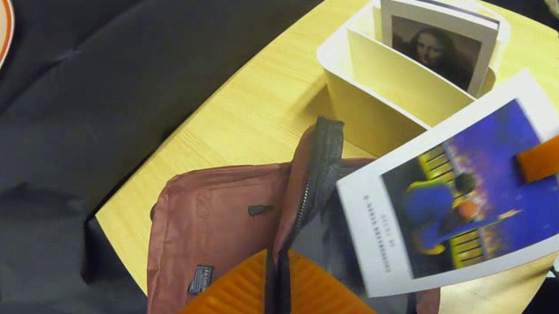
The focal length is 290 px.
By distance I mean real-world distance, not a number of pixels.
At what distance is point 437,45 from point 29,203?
0.70 m

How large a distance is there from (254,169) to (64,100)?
0.993 feet

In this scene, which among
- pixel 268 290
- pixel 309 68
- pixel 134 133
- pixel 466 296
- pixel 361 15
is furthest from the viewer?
pixel 309 68

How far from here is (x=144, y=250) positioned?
436 millimetres

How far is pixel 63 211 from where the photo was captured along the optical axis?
0.41 meters

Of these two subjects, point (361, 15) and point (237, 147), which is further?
point (237, 147)

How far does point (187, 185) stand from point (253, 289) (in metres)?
0.29

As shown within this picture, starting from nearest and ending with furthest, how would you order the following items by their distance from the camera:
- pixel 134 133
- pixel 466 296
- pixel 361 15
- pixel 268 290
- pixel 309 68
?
pixel 268 290
pixel 466 296
pixel 361 15
pixel 134 133
pixel 309 68

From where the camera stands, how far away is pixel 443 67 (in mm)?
325

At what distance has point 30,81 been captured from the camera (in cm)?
24.6

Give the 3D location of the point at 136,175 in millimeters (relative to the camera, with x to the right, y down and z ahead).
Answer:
(-295, 48, 529)

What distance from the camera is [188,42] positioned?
429 millimetres

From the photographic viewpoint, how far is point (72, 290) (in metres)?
0.34

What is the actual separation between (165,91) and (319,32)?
401mm

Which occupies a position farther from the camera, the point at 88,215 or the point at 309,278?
the point at 88,215

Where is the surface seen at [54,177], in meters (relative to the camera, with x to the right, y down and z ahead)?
(-0.377, 0.046, 0.360)

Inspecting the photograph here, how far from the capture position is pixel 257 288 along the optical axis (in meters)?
0.11

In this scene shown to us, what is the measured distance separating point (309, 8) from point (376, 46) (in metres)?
0.42

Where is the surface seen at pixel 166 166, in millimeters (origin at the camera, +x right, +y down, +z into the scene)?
(-223, 23, 525)

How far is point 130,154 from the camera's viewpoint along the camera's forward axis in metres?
0.49

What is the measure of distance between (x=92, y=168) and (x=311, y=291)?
474 millimetres

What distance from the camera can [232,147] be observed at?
0.51 m

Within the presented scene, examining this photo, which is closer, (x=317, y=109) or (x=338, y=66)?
(x=338, y=66)
